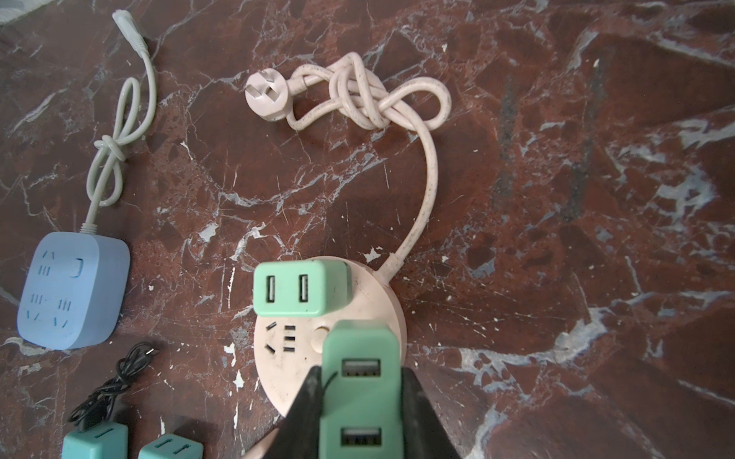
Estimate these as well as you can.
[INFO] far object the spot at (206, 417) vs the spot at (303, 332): the spot at (206, 417)
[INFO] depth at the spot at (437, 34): 0.211 meters
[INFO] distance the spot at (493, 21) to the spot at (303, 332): 0.257 meters
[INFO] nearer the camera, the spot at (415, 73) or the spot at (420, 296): the spot at (420, 296)
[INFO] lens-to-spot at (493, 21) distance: 0.200 meters
